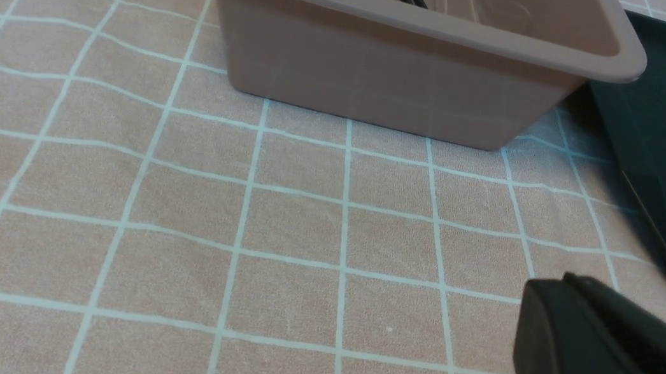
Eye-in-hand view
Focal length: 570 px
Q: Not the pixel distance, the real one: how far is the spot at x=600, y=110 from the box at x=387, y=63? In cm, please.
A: Roughly 15.9 cm.
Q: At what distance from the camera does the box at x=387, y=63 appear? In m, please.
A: Approximately 0.274 m.
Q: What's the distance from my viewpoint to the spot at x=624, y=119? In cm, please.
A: I'd estimate 35.5 cm.
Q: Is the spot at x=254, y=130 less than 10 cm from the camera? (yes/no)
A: No.
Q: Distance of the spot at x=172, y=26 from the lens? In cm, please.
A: Estimated at 33.3 cm.
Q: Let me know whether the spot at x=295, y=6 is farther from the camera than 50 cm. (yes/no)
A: No.
